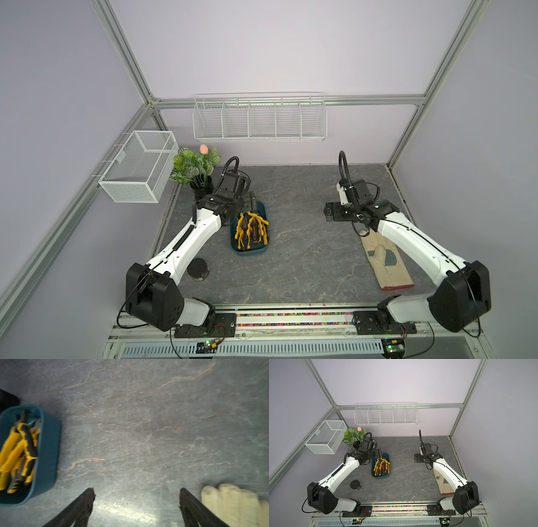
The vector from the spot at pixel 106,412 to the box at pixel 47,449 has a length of 7.4 inches.
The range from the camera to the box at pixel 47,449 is 10.1 inches.
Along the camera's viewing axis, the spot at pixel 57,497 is 11.0 inches out.
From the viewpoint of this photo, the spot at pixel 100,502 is 10.1 inches away.
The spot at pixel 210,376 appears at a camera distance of 10.4 inches.
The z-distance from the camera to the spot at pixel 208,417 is 9.7 inches.
